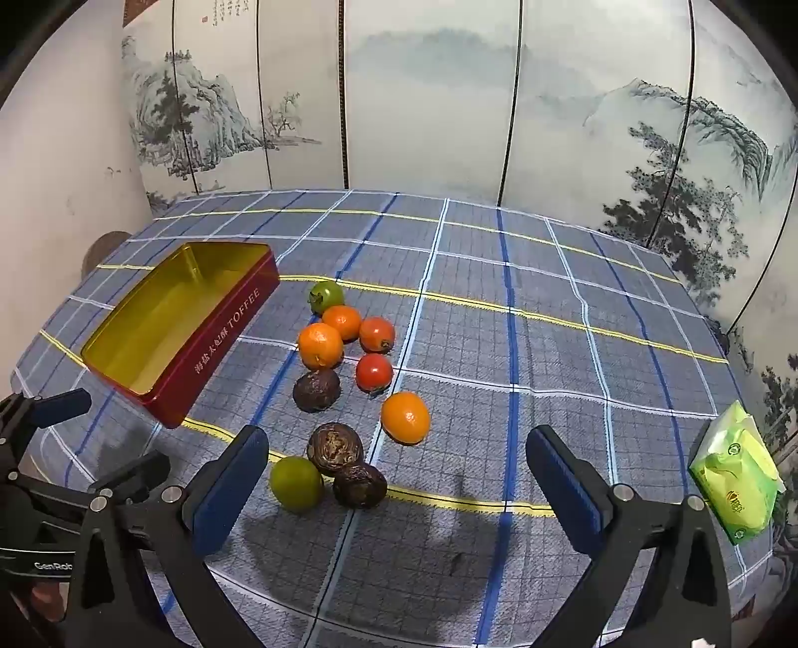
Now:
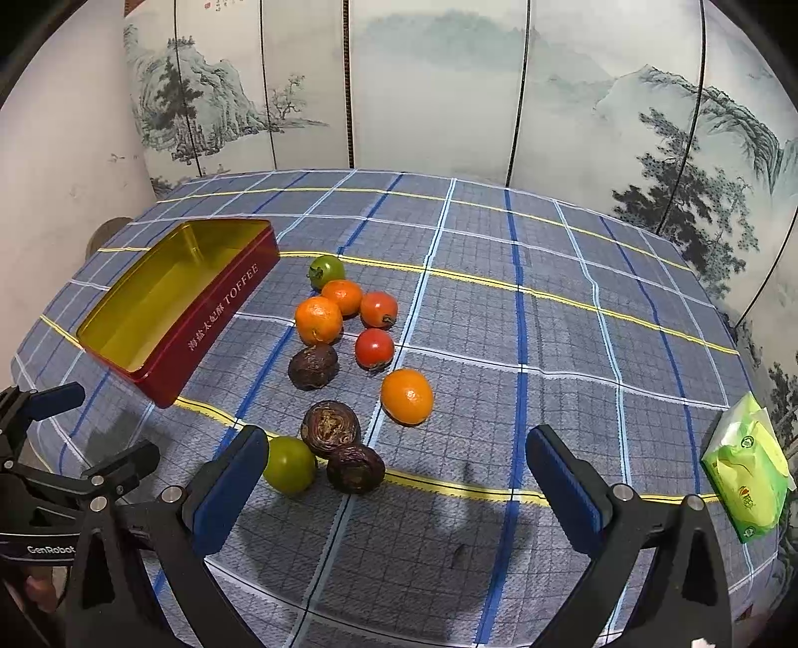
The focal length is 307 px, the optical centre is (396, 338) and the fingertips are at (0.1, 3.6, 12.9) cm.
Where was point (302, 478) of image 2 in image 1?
[309, 495]
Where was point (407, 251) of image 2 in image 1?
[402, 275]
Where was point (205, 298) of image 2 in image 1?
[210, 323]
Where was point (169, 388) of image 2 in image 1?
[176, 409]
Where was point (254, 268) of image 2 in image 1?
[255, 292]
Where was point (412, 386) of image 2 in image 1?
[410, 408]
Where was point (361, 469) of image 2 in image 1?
[365, 486]
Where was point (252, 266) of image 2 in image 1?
[254, 290]
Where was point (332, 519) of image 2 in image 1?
[339, 533]
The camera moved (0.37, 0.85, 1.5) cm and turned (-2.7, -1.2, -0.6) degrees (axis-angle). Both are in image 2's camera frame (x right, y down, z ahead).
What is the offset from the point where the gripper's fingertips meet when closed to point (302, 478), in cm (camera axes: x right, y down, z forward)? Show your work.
In image 1: (309, 495)
Lens distortion: large, but it has little effect on this depth
With the camera's turn undone = (309, 495) rotated by (2.7, 1.2, 0.6) degrees = (316, 475)
Disparity in x = 316 - 302 = 14 px
Pixels from centre = 316 - 396 = -80 px
Depth = (focal length * move right - pixels from centre * move ahead) / disparity = (307 * 0.37 - (-80) * 1.5) / 14 = (113.59 - (-120)) / 14 = 233.59 / 14 = 16.7 cm
Right of the camera: about -5.7 cm
Down from the camera: about 8.5 cm
From the fingertips = (right, down, depth) - fingertips = (-5.7, 8.5, 16.7) - (0.1, 3.6, 12.9) = (-5.8, 4.9, 3.8) cm
Is that point where the fingertips would close? no
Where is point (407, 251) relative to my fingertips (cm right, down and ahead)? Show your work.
In image 1: (402, 275)
Lens distortion: small
With the camera's turn undone = (402, 275) rotated by (2.7, 1.2, 0.6) degrees = (409, 260)
Disparity in y = 260 - 251 = 9 px, too small to triangulate
Depth: about 35.8 cm
Right of the camera: about 1.3 cm
Down from the camera: about -10.4 cm
From the fingertips = (right, down, depth) - fingertips = (1.3, -10.4, 35.8) - (0.1, 3.6, 12.9) = (1.2, -14.0, 22.9) cm
Is that point where the fingertips would close? no
